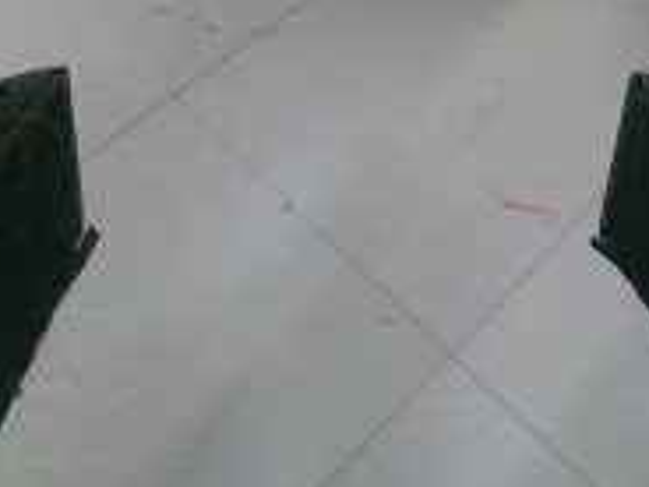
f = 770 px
distance from camera to pixel (12,40) in inches? Round it. 8
Pixel (308,167): more than 6 in from the lens or not? Yes.
Report the depth value at pixel (428,114). Use inches. Round it. 8
Range to pixel (470,386) in inches? Round it. 6
Q: distance between pixel (470,386) and pixel (446,75) in inches? Round it. 3
Estimate the true distance between pixel (428,114) and pixel (255,379). Use inches. Round it. 3
